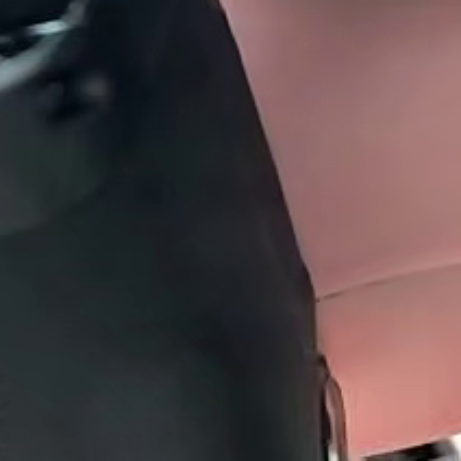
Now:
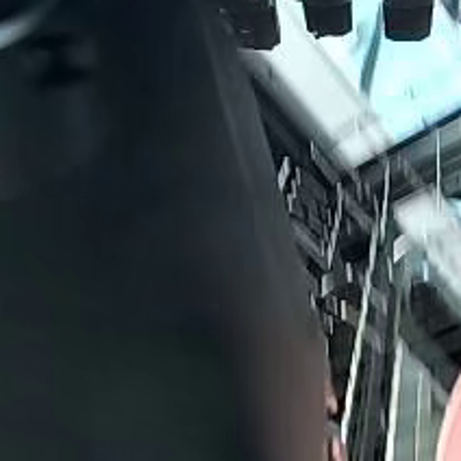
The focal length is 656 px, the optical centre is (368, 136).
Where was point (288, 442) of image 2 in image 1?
on the gripper
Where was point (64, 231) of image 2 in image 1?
on the gripper
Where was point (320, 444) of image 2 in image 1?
on the gripper
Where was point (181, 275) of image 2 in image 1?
on the gripper
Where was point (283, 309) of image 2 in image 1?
on the gripper
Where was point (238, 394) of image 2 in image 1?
on the gripper
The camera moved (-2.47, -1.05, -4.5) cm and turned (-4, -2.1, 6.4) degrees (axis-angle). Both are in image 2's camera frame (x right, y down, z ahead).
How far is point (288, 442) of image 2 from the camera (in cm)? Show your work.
Match in image 1: it moves with the camera, so can't triangulate
Depth ≈ 7.0 cm
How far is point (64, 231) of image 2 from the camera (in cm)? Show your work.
Match in image 1: it moves with the camera, so can't triangulate
Depth ≈ 5.3 cm
